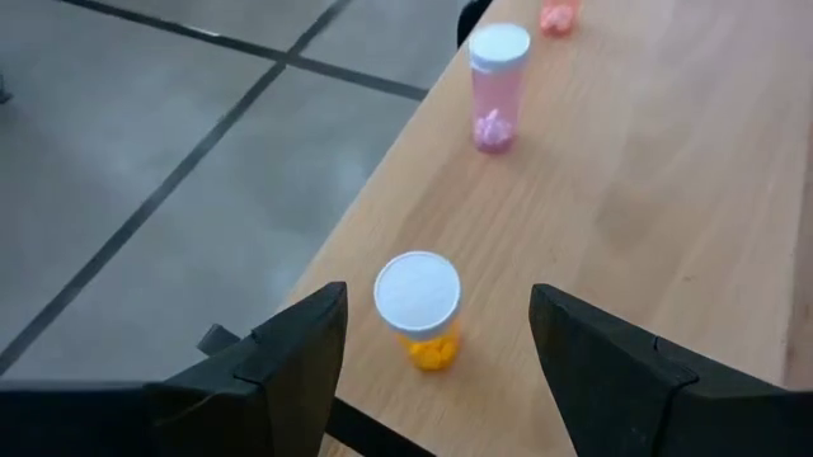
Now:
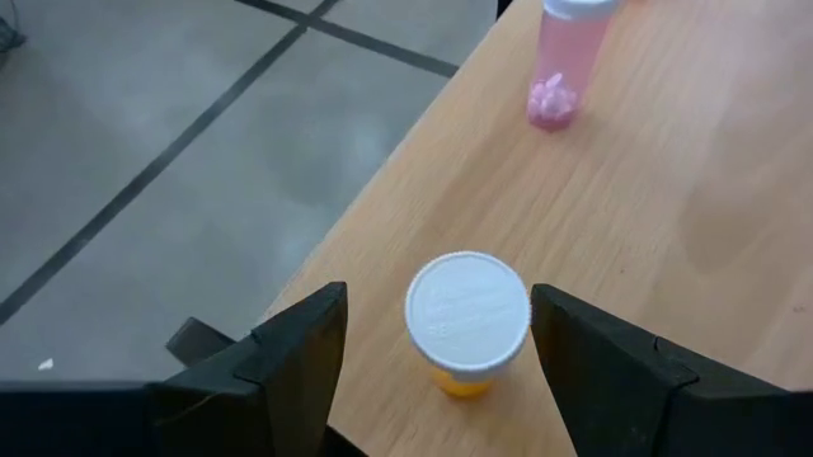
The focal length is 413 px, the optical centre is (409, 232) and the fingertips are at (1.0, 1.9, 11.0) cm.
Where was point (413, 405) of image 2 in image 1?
[394, 382]
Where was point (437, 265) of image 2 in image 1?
[396, 263]
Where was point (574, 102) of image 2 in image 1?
[510, 130]
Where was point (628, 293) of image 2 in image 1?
[559, 278]
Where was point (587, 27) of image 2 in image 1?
[507, 76]
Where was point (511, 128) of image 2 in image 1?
[464, 153]
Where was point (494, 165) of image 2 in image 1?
[450, 185]
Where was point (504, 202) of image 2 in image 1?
[459, 215]
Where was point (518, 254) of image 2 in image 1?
[472, 256]
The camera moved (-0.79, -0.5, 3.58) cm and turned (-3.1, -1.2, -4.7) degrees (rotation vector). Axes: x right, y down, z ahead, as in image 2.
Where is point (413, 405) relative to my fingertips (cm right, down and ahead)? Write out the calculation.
Same point in image 1: (394, 382)
Lens distortion: small
Without the rotation = (394, 382) rotated by (3.1, 1.2, 4.7) degrees = (392, 356)
Shift in y = 356 - 405 = -49 px
Pixels from centre = 356 - 232 = 124 px
Depth = (focal length × move down - pixels from centre × move ahead) / shift = (413 × (-0.5) - 124 × 3.58) / (-49) = (-206.5 - 443.92) / (-49) = -650.42 / (-49) = 13.3 cm
Right of the camera = (x - centre x) × depth / focal length = (413 - 409) × 13.3 / 413 = 0.1 cm
Down from the camera = (y - centre y) × depth / focal length = (405 - 232) × 13.3 / 413 = 5.6 cm
Offset = (right, down, depth) - fingertips = (0.1, 5.6, 13.3) - (1.0, 1.9, 11.0) = (-0.9, 3.7, 2.3) cm
Between the fingers? no
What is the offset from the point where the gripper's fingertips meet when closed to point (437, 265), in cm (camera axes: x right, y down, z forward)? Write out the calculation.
Same point in image 1: (396, 263)
Lens distortion: small
Without the rotation = (396, 263) rotated by (3.1, 1.2, 4.7) degrees = (403, 240)
Shift in x = 403 - 437 = -34 px
Pixels from centre = 403 - 409 = -6 px
Depth = (focal length × move right - pixels from centre × move ahead) / shift = (413 × (-0.79) - (-6) × 3.58) / (-34) = (-326.27 - (-21.48)) / (-34) = -304.79 / (-34) = 9.0 cm
Right of the camera = (x - centre x) × depth / focal length = (437 - 409) × 9.0 / 413 = 0.6 cm
Down from the camera = (y - centre y) × depth / focal length = (265 - 232) × 9.0 / 413 = 0.7 cm
Offset = (right, down, depth) - fingertips = (0.6, 0.7, 9.0) - (1.0, 1.9, 11.0) = (-0.4, -1.2, -2.0) cm
Between the fingers? maybe
